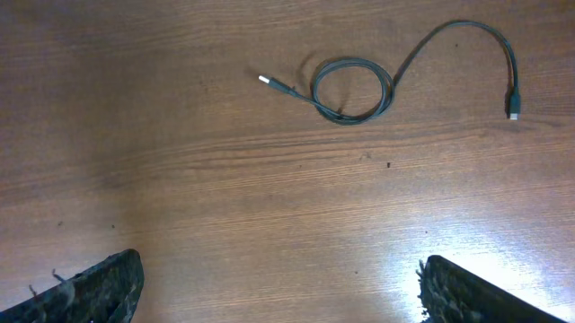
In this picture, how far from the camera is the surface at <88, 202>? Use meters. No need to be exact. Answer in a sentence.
From the lens, the surface at <88, 202> is about 0.37 m away.
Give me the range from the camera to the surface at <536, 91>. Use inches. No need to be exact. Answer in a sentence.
Along the camera's viewing axis, the surface at <536, 91> is 14 in out.
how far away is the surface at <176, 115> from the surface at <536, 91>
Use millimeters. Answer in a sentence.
The segment joining the surface at <536, 91> and the surface at <176, 115> has a length of 458 mm.
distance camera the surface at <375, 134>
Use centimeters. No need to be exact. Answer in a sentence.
The surface at <375, 134> lies at roughly 37 cm from the camera.
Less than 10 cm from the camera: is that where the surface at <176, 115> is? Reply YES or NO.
NO
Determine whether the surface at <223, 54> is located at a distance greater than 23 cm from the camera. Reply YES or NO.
YES
